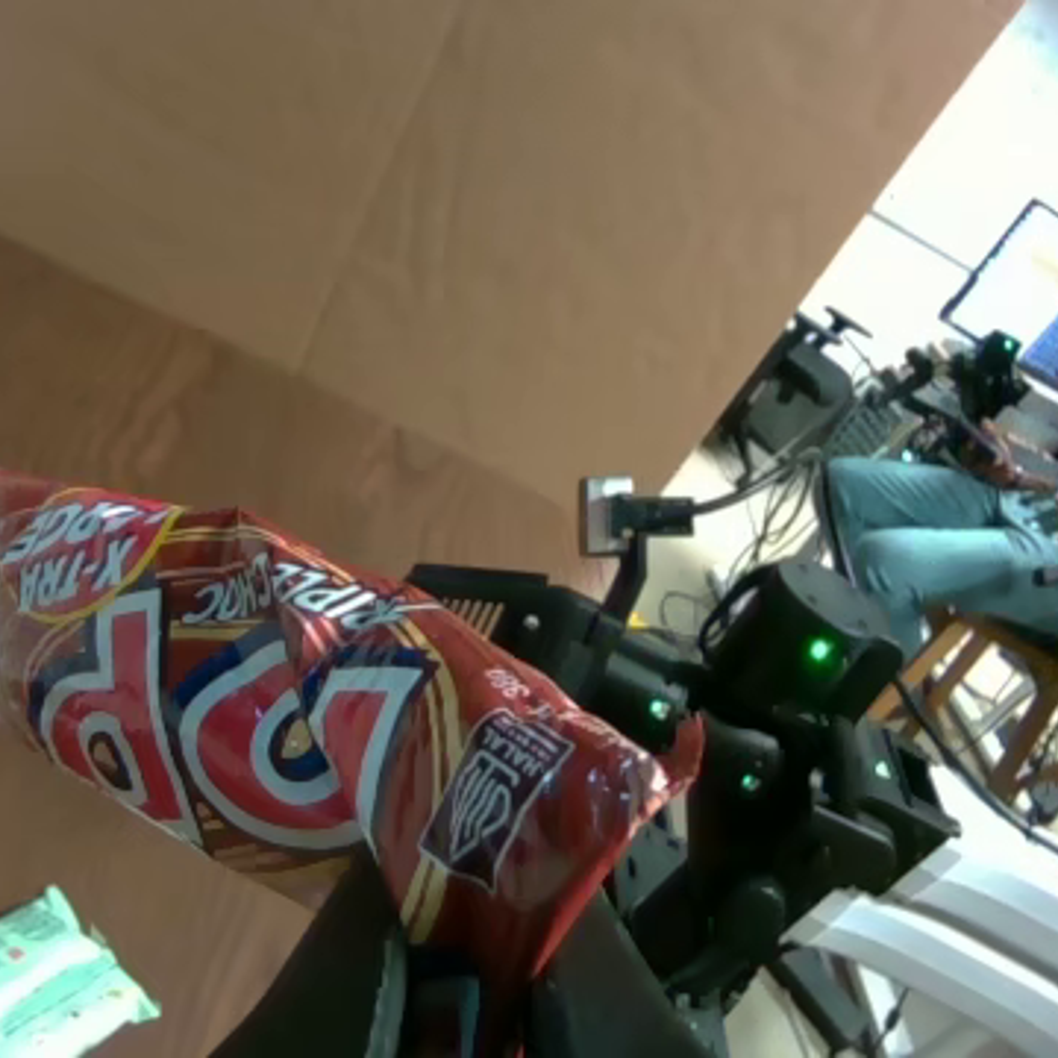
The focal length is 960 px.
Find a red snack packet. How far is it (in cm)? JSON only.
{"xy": [245, 680], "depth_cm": 9.2}
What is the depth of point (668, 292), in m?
0.920
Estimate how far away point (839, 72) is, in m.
0.803
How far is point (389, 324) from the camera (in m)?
0.954
